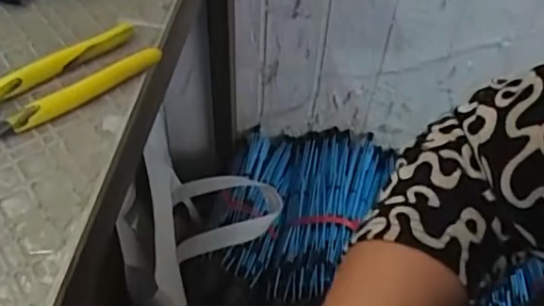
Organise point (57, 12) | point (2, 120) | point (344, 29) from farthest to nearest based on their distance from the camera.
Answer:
1. point (344, 29)
2. point (57, 12)
3. point (2, 120)

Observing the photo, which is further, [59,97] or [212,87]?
[212,87]

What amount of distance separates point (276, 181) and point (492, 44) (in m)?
0.329

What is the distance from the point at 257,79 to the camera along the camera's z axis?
84.9 centimetres

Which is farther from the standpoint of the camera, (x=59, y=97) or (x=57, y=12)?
(x=57, y=12)

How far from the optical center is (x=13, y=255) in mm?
302

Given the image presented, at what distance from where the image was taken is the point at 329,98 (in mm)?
842

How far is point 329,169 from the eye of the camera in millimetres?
833

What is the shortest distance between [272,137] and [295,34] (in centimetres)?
21.4

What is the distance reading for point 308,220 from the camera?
0.787 m

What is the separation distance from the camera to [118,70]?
14.93 inches

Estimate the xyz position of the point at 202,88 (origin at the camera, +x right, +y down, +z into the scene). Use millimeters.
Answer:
(-102, -94, 851)

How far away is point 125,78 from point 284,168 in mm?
495

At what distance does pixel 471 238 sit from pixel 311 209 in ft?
1.681

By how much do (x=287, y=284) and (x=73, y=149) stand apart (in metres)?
0.436

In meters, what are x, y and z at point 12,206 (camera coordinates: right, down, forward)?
(-0.146, 0.030, 0.321)

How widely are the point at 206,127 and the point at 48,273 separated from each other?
24.80 inches

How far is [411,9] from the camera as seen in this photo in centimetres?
71.1

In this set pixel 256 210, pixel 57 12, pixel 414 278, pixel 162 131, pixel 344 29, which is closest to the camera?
pixel 414 278

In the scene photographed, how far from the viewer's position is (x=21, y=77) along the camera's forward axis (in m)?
0.373

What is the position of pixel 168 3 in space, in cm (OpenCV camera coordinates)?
(-7.9, -11.4, 44.5)

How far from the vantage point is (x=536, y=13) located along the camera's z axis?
0.659 m
